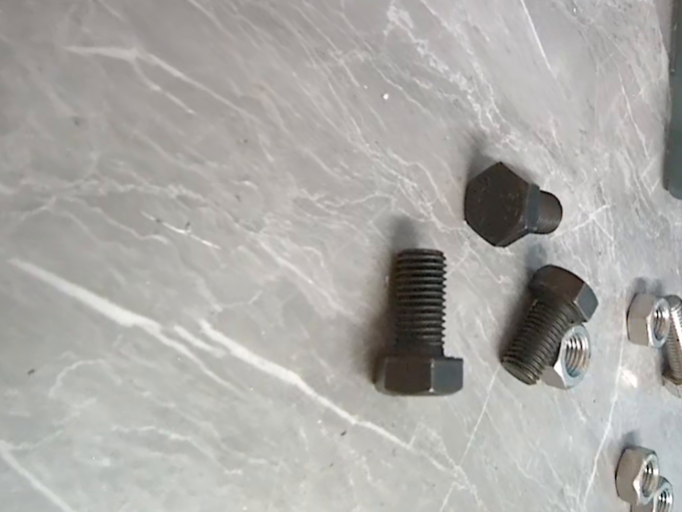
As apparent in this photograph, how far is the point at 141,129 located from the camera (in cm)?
16.3

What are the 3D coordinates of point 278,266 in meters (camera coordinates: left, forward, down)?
(0.014, 0.186, 0.002)

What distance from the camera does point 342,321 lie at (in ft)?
0.66

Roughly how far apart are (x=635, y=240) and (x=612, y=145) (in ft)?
0.16

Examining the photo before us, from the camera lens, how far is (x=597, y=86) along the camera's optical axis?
0.28m

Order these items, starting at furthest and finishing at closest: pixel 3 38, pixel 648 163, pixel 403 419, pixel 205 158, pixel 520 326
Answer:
1. pixel 648 163
2. pixel 520 326
3. pixel 403 419
4. pixel 205 158
5. pixel 3 38

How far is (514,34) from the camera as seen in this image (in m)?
0.24

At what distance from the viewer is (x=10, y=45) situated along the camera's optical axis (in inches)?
5.78

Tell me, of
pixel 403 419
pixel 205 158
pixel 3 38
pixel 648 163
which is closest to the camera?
pixel 3 38

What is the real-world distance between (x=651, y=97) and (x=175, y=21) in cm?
24.2

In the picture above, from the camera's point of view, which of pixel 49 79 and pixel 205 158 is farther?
pixel 205 158

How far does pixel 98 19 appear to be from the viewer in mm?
156

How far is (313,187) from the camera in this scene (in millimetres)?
191

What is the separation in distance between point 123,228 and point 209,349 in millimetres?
34

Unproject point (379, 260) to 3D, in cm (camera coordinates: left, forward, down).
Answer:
(-1.3, 20.7, 0.1)

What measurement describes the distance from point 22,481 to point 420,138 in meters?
0.13

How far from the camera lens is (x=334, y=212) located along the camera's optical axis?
0.20 metres

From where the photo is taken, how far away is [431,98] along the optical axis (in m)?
0.22

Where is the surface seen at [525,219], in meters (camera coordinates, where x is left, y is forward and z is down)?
(-0.061, 0.215, -0.011)

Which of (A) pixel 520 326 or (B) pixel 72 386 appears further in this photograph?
(A) pixel 520 326

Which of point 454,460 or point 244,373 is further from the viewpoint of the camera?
point 454,460

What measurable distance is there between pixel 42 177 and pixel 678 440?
34.2 centimetres

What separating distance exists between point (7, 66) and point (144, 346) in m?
0.06
